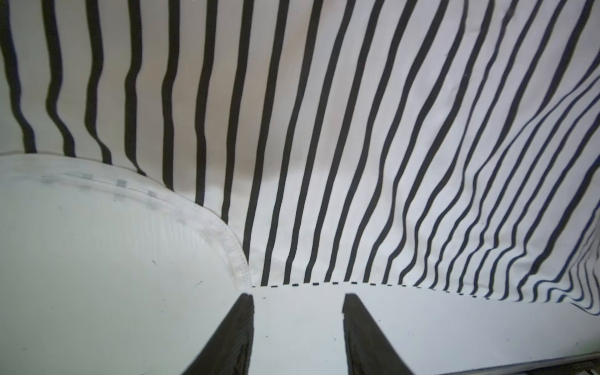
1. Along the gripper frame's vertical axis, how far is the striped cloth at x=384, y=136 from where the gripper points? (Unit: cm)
Up: 5.1 cm.
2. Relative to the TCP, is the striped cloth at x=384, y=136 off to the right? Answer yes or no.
Yes.
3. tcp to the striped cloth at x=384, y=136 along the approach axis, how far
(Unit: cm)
Approximately 9.0 cm.
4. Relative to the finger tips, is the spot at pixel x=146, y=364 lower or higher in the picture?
Lower.
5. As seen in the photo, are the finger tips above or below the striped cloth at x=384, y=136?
Below.
